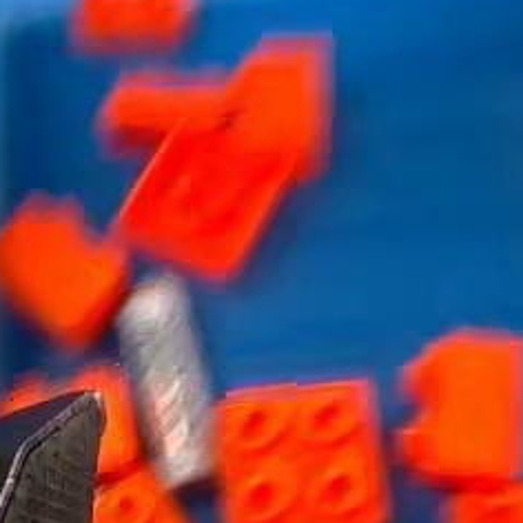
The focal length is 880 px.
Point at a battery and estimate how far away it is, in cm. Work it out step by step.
Position in the image: (165, 364)
Edges: (134, 388), (205, 372)
Apparent span = sqrt((205 - 134)**2 + (388 - 372)**2) = 73 px
Real span ~ 1.6 cm
Depth = focal length * real span / apparent span = 880 * 1.6 / 73 = 19.3 cm
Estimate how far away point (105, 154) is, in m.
0.221
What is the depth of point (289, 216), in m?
0.211
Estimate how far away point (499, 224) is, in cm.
20.8
